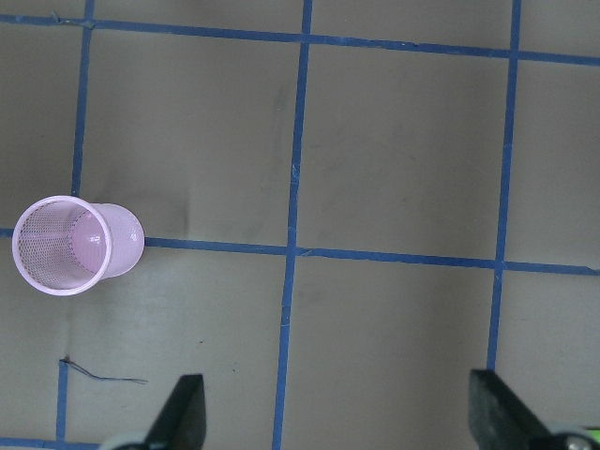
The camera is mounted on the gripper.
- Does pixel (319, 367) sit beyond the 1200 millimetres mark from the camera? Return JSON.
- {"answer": false}
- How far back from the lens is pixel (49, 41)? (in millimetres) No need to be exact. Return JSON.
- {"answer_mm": 487}
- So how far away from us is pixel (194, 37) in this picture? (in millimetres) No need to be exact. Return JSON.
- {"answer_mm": 489}
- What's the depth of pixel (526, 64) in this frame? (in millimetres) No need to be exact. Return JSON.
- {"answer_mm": 494}
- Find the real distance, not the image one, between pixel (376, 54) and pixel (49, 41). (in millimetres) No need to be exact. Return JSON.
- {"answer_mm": 368}
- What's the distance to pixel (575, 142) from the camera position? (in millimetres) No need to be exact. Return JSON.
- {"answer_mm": 496}
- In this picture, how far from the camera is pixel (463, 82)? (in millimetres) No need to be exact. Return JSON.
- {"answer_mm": 493}
